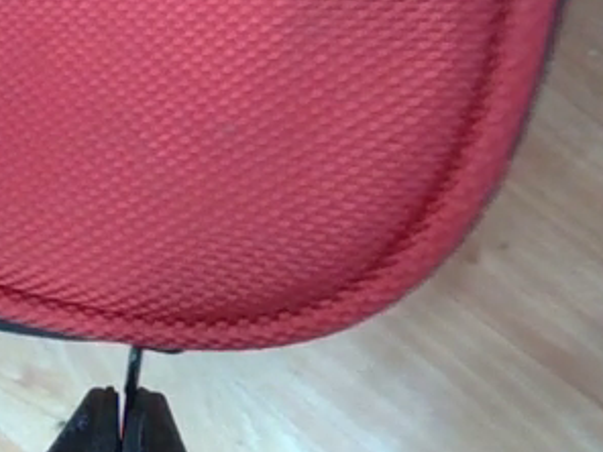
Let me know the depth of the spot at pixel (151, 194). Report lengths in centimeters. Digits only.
12.2

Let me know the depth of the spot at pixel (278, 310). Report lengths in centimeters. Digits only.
12.2

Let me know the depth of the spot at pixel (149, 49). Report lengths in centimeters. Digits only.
12.2

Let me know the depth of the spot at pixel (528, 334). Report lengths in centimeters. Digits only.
19.7

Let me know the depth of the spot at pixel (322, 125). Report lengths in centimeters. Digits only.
11.9

